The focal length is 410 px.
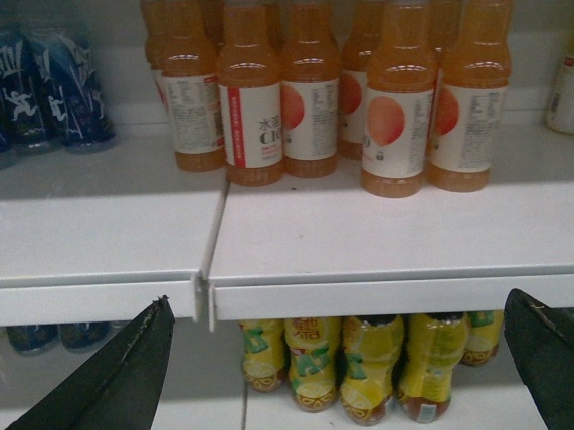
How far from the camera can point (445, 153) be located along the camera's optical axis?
0.40 meters

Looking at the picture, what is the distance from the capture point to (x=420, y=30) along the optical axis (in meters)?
0.34

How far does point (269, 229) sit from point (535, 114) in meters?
0.45

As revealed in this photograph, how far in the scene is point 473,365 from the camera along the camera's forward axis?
55.1 cm

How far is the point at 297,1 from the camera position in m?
0.38

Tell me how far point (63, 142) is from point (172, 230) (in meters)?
0.27

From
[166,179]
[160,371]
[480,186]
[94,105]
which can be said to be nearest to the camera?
[160,371]

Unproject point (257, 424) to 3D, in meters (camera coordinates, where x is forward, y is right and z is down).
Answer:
(0.502, -0.036, 0.264)

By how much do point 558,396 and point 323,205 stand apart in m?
0.32

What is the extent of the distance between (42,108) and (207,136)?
0.24 metres

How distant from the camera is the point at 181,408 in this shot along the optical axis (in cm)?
52.8

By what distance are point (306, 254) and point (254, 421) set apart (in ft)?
0.96

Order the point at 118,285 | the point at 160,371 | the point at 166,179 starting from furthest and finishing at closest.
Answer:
the point at 166,179 > the point at 118,285 > the point at 160,371

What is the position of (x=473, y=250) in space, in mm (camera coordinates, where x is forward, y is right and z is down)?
(326, 153, 30)

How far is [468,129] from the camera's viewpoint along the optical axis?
380 millimetres

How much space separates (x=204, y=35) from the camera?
0.42 meters

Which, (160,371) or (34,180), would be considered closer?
(160,371)

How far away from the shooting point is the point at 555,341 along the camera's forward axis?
8.0 cm

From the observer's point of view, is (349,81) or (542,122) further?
(542,122)

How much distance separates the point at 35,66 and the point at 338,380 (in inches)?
21.06

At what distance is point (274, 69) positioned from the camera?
1.287 feet

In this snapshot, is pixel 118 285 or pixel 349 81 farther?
pixel 349 81

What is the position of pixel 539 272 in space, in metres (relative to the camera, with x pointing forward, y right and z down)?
(0.308, 0.197, 0.045)
